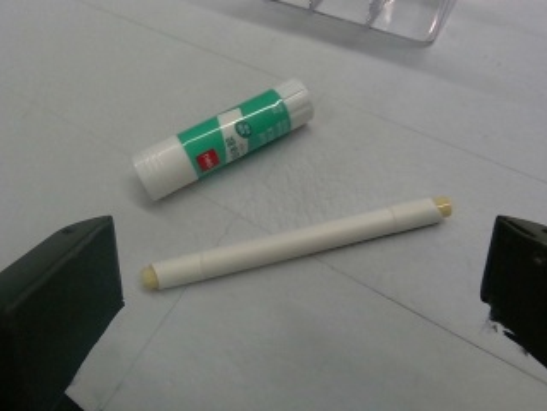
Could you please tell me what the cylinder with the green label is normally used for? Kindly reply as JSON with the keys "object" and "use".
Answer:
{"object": "glue stick", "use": "sticking paper and other light materials together"}
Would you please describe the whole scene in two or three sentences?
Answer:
A glue stick with a green and white label and a slim white pen with yellowish ends are lying on a pale, flat surface. Part of a clear plastic object is visible at the top edge. Two dark gripper fingers show at the left and right sides of the view.
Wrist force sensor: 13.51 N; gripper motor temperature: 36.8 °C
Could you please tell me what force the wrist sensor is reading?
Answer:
The wrist force sensor is reading 13.51 N.
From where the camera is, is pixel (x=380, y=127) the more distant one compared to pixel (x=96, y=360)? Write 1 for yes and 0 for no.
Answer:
1
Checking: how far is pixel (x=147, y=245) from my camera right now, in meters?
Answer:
0.19 m
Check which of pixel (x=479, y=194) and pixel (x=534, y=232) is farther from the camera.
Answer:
pixel (x=479, y=194)
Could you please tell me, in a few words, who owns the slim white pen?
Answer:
Sorry, the photo can't show that.
